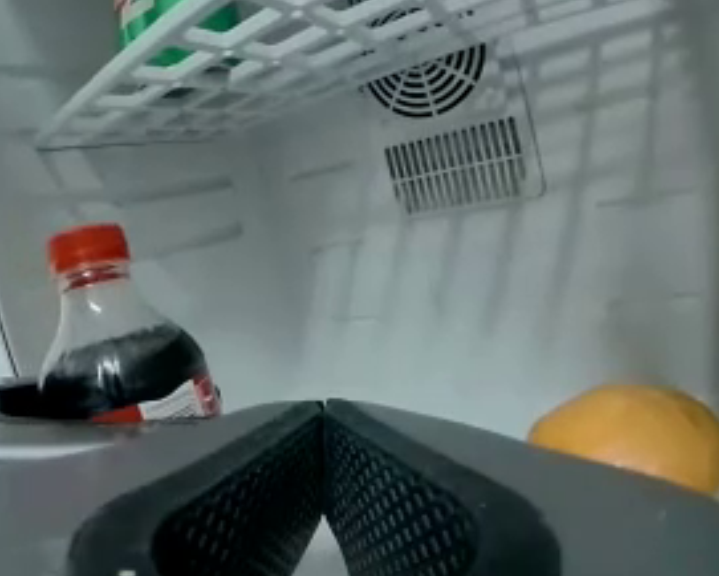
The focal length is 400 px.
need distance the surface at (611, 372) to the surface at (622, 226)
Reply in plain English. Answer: Straight line: 9.3 cm.
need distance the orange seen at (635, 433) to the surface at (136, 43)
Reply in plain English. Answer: Straight line: 23.5 cm.
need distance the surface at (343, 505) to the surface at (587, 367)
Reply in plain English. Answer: Straight line: 20.6 cm.
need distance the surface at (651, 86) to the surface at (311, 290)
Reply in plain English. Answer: Straight line: 27.5 cm.
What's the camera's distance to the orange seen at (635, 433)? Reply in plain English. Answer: That's 14.0 cm.
